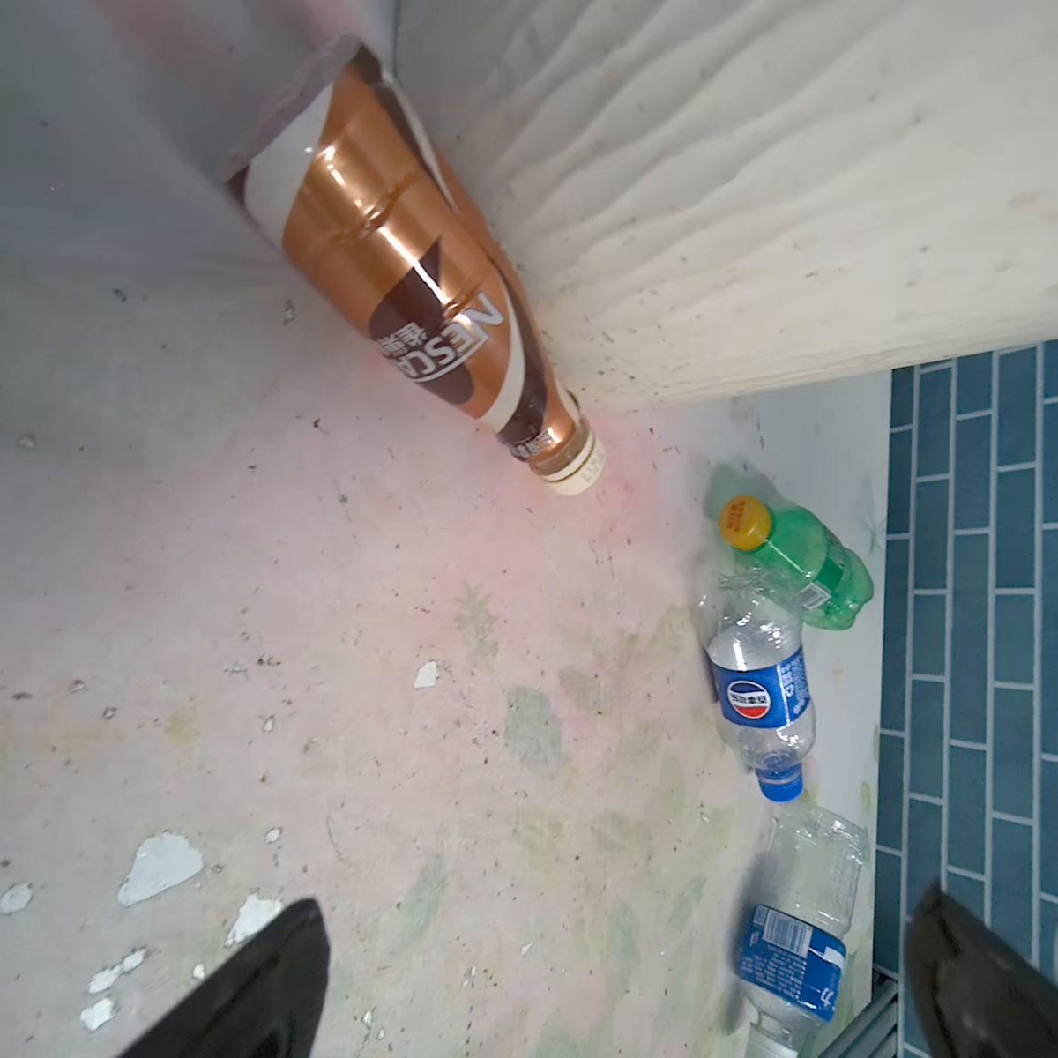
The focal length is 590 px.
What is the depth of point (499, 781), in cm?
27.7
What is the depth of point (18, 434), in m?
0.162
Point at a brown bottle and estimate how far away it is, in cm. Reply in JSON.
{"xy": [346, 189], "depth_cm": 17.0}
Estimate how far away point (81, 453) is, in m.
0.172
